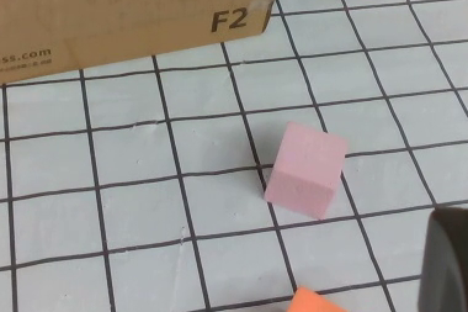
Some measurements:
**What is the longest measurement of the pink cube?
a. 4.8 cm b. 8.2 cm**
a

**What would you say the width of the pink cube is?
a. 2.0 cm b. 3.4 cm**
b

